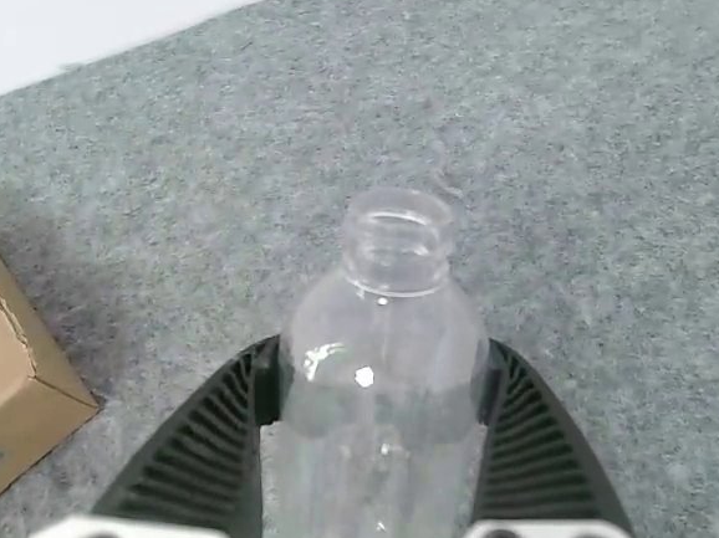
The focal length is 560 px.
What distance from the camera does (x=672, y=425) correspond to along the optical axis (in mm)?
227

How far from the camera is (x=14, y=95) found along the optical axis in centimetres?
38.6

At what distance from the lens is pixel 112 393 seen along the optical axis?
0.28 m

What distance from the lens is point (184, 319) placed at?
0.28 meters

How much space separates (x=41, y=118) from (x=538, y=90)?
0.31 meters

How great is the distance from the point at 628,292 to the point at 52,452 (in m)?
0.27

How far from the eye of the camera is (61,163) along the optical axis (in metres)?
0.35

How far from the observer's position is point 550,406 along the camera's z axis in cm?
10.6

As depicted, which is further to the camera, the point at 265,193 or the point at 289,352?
the point at 265,193

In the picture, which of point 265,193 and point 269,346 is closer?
point 269,346

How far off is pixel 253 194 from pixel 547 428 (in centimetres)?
24.2

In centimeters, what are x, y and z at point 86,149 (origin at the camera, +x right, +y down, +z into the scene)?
(-16.7, -7.3, 34.9)

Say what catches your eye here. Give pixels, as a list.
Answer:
- upright bottle [389, 303]

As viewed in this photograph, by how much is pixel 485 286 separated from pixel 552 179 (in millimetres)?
69

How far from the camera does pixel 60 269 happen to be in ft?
1.02

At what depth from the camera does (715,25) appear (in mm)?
317

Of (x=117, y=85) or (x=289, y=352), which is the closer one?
(x=289, y=352)

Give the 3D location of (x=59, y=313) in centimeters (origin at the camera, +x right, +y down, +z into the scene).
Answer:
(-15.7, 2.3, 30.0)
